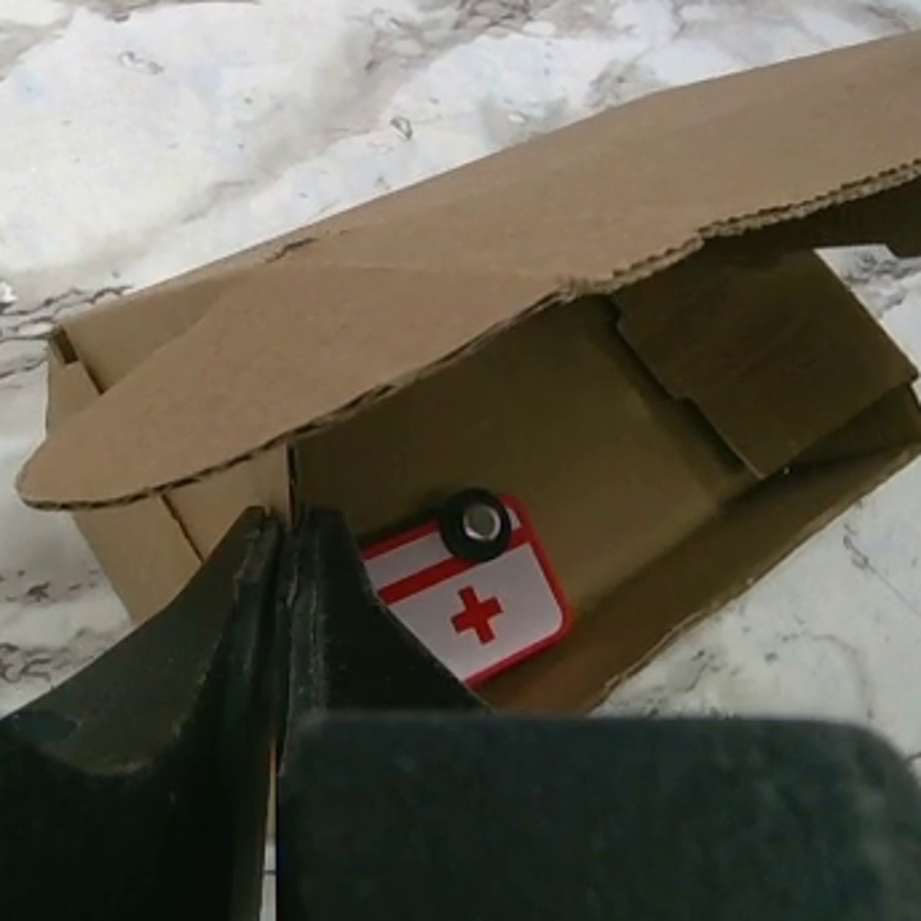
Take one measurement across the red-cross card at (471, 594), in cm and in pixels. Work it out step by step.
True size ≈ 3.5 cm
Edge pixels: (434, 520), (507, 666)
Size in the image = sqrt((507 - 434)^2 + (666 - 520)^2) = 163 px
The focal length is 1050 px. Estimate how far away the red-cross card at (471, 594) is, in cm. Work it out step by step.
Distance from the camera = focal length * true size / size in the image = 1050 * 3.5 / 163 = 22.5 cm
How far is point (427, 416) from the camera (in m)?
0.261
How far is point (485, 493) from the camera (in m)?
0.234
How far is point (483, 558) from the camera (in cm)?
22.8
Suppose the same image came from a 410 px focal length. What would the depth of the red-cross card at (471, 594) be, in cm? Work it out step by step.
Distance from the camera = focal length * true size / size in the image = 410 * 3.5 / 163 = 8.8 cm
